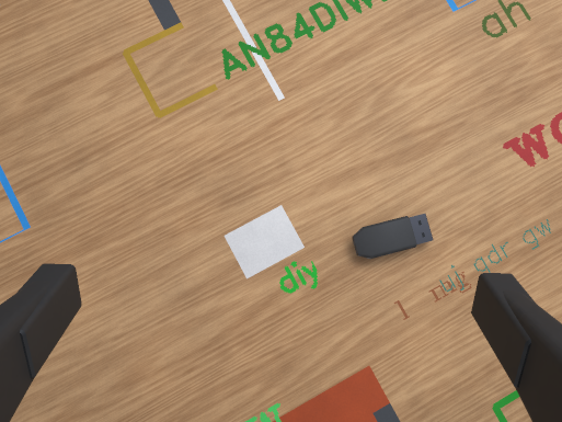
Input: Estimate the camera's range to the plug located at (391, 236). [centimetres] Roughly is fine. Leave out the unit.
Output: 24
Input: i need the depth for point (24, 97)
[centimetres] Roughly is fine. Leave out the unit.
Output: 25
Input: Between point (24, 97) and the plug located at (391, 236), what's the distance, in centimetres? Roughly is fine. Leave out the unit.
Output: 20
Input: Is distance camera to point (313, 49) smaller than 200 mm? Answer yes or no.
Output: no
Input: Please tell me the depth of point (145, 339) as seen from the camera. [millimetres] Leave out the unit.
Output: 238
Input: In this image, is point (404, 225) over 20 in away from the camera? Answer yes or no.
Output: no
